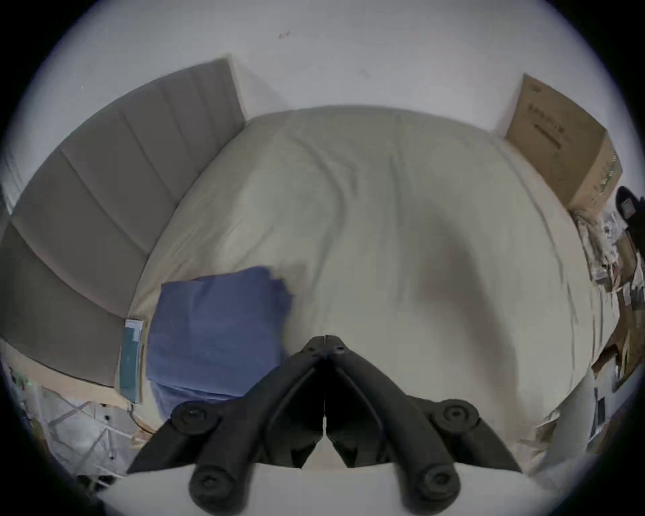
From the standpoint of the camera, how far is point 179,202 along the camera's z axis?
43.1 centimetres

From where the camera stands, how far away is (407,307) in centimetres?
23.8

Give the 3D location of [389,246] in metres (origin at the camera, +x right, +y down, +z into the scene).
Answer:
(0.104, -0.019, 0.288)

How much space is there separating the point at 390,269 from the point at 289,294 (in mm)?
150

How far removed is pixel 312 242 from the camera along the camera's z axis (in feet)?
0.996

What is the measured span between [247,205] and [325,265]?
0.219m

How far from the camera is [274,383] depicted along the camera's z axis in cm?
6.3

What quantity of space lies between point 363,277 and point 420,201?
0.205 m

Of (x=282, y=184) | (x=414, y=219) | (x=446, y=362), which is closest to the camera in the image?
(x=446, y=362)

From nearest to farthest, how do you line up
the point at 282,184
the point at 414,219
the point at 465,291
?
1. the point at 465,291
2. the point at 414,219
3. the point at 282,184

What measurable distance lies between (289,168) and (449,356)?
1.588 ft

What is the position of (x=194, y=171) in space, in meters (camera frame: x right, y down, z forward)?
(-0.406, -0.278, 0.475)

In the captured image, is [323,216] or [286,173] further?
[286,173]

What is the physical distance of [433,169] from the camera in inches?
15.61

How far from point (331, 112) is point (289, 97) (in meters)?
0.239

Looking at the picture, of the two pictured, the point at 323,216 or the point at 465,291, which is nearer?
the point at 465,291

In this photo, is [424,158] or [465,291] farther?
[424,158]

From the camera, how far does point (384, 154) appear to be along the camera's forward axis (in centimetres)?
43.2

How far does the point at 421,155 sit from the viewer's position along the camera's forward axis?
0.433m

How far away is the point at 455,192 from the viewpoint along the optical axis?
0.348 m

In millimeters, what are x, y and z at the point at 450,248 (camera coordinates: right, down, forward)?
(217, -18, 278)

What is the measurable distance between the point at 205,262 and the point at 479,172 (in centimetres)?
72.1

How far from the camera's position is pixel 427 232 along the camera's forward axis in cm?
29.8
